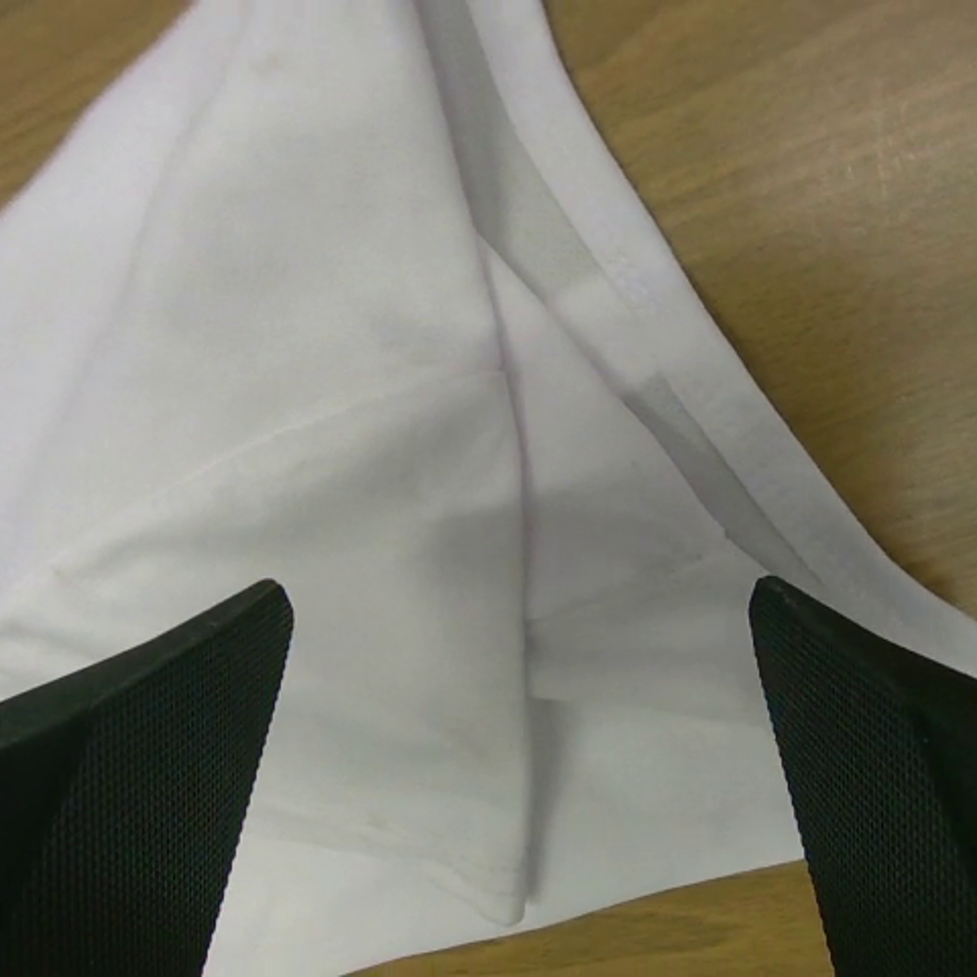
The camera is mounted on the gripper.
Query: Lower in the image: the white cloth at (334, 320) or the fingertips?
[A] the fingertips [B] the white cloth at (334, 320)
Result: [A]
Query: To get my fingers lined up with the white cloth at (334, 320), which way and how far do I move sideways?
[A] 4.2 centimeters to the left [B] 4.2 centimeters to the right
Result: [A]
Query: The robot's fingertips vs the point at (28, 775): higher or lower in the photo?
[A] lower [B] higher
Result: [B]
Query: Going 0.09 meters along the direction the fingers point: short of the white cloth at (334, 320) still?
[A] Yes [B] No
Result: [B]
